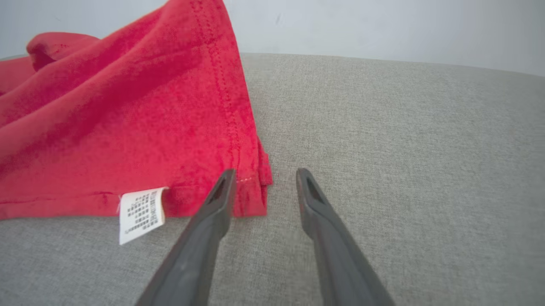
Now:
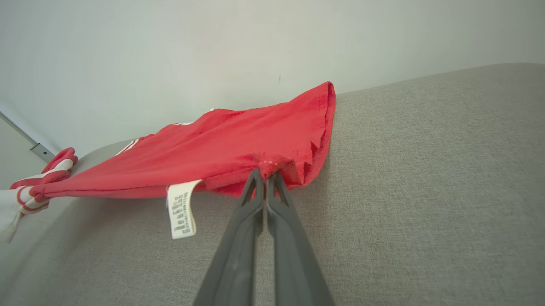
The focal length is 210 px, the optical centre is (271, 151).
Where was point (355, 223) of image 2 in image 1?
[380, 253]
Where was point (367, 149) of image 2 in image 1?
[398, 141]
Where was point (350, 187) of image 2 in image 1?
[375, 193]
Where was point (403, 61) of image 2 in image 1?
[425, 40]
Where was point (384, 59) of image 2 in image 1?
[407, 30]
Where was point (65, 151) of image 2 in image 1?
out of view
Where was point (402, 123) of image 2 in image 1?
[440, 115]
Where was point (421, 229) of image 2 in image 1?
[471, 279]
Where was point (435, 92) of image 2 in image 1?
[474, 87]
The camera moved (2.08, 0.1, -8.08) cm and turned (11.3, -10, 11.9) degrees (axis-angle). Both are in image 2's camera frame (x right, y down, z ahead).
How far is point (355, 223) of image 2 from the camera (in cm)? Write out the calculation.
In image 1: (380, 253)
Lens distortion: small
Corrected for the turn = (380, 253) rotated by (-11.3, 10, -11.9) degrees = (480, 292)
Disparity in x = 480 - 355 = 125 px
Pixels from centre = 480 - 271 = 209 px
Depth = (focal length · move right - pixels from centre · move ahead) / disparity = (210 · 2.08 - 209 · (-8.08)) / 125 = (436.8 - (-1688.72)) / 125 = 2125.52 / 125 = 17.0 cm
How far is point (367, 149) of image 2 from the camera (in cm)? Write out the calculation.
In image 1: (398, 141)
Lens distortion: small
Corrected for the turn = (398, 141) rotated by (-11.3, 10, -11.9) degrees = (453, 150)
Disparity in x = 453 - 367 = 86 px
Pixels from centre = 453 - 271 = 182 px
Depth = (focal length · move right - pixels from centre · move ahead) / disparity = (210 · 2.08 - 182 · (-8.08)) / 86 = (436.8 - (-1470.56)) / 86 = 1907.36 / 86 = 22.2 cm
